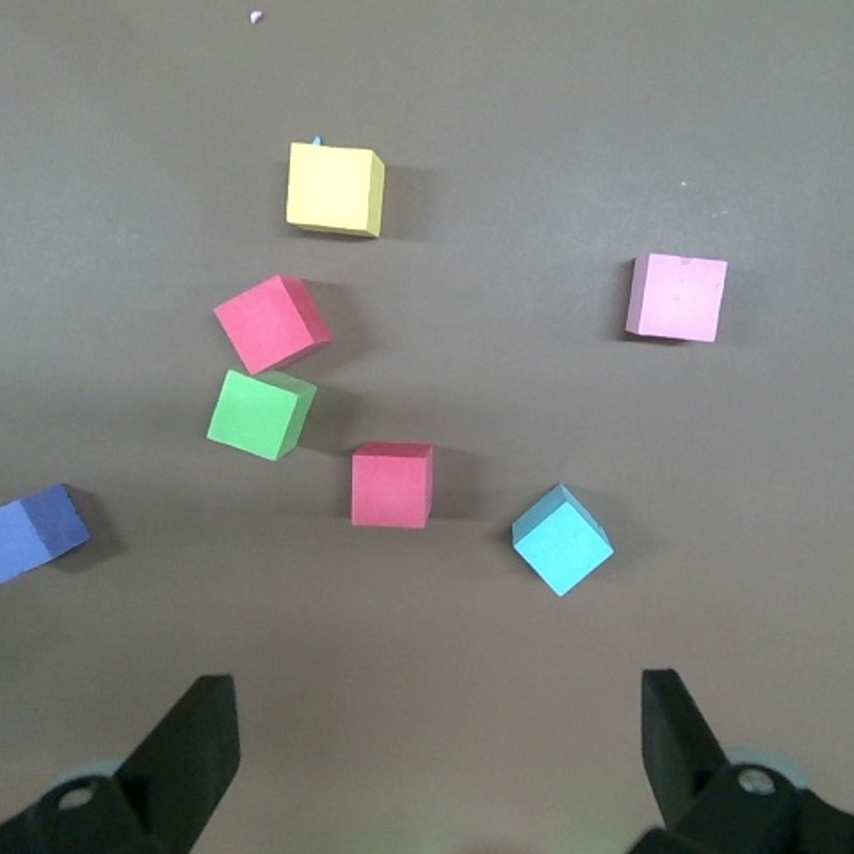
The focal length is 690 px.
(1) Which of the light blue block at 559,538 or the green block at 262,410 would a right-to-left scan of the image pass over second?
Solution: the green block
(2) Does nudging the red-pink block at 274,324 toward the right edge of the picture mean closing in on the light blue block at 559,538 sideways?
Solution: yes
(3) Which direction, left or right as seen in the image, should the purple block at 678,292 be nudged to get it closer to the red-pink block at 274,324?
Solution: left
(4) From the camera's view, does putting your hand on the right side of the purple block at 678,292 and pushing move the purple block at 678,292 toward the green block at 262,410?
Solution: yes
